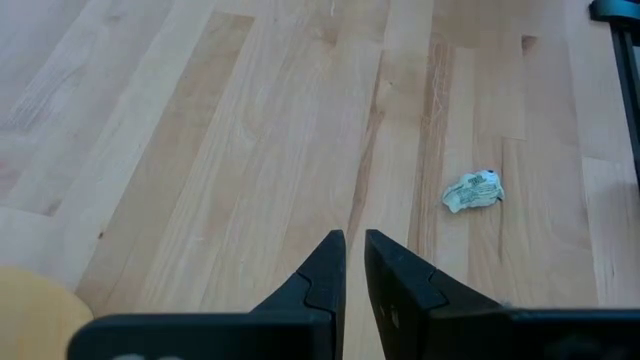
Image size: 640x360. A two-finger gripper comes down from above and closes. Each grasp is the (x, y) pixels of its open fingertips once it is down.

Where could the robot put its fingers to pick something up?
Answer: [[426, 210], [515, 181]]

